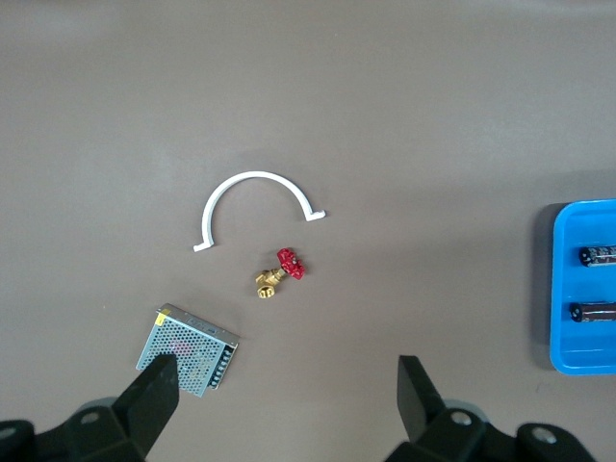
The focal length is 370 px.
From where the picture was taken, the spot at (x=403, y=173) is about 55.5 cm away.
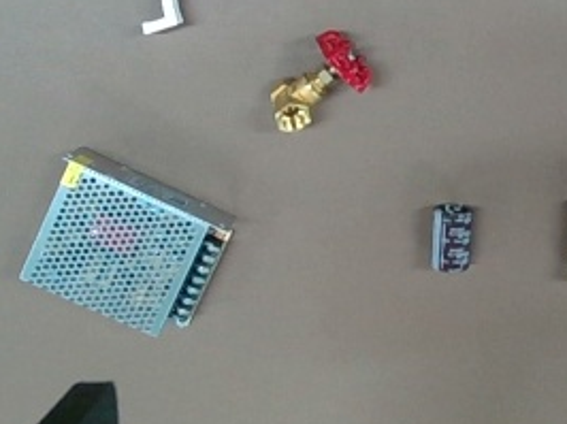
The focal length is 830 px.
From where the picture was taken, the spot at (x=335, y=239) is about 65.4 cm away.
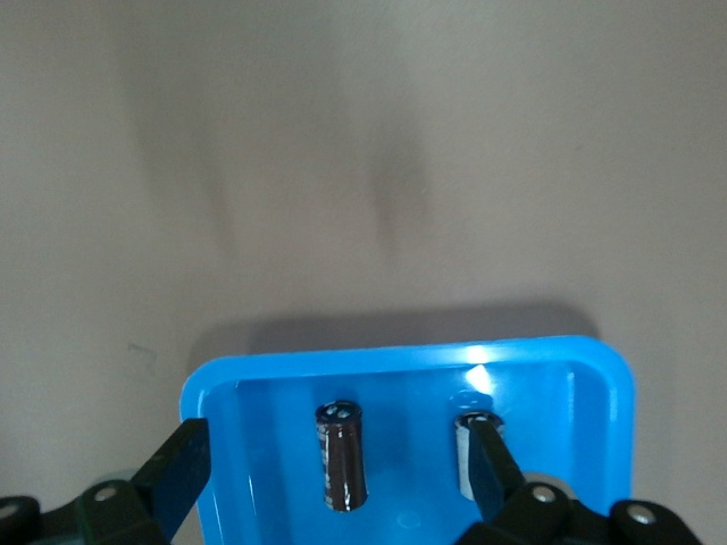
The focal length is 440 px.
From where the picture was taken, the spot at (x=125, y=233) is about 27.3 cm away.
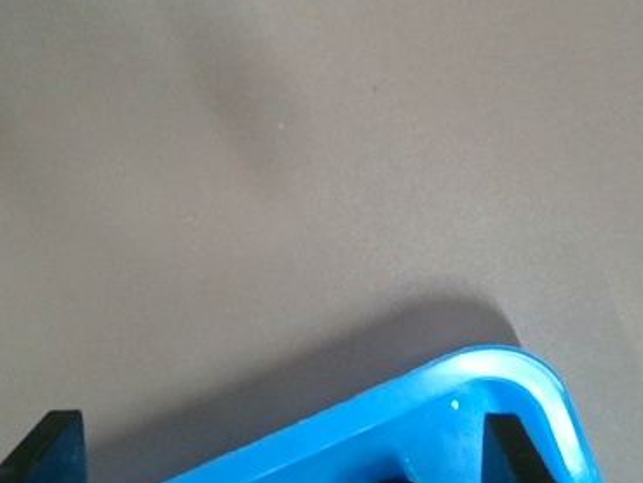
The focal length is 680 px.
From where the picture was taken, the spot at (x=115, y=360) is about 28.1 cm away.
